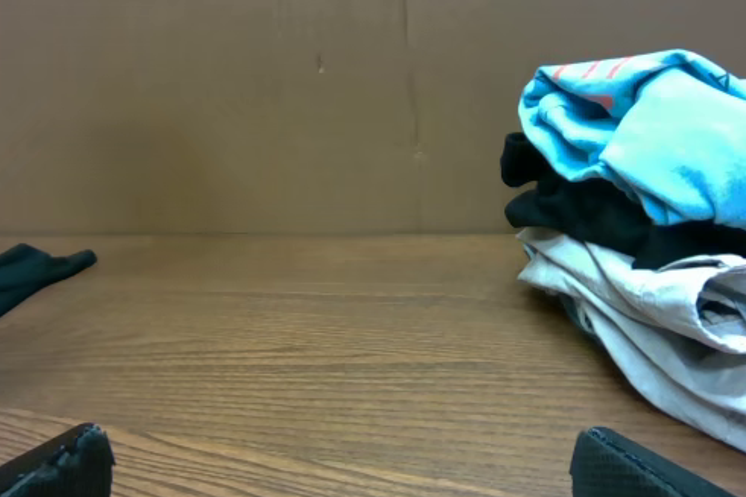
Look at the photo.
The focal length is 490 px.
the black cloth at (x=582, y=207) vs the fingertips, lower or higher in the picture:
higher
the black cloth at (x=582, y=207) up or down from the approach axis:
down
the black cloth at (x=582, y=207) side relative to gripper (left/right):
right
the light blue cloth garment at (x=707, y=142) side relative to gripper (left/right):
right
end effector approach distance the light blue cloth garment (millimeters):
213
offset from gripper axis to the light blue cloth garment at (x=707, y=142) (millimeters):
207 right; 23 up
